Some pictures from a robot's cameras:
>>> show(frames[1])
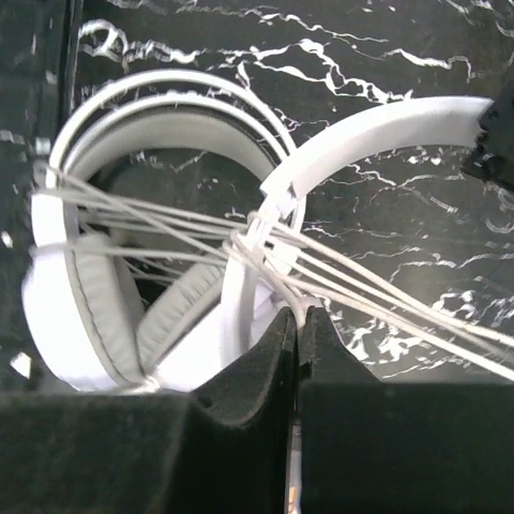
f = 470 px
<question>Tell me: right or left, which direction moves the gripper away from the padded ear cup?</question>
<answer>right</answer>
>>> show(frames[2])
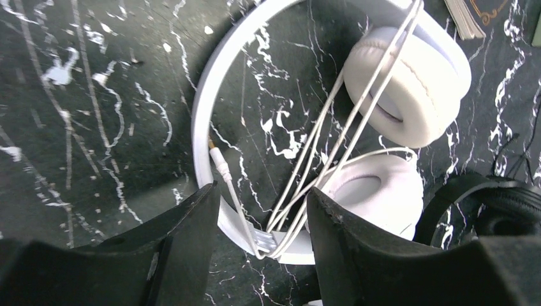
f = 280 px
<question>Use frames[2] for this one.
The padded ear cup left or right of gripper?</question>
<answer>right</answer>
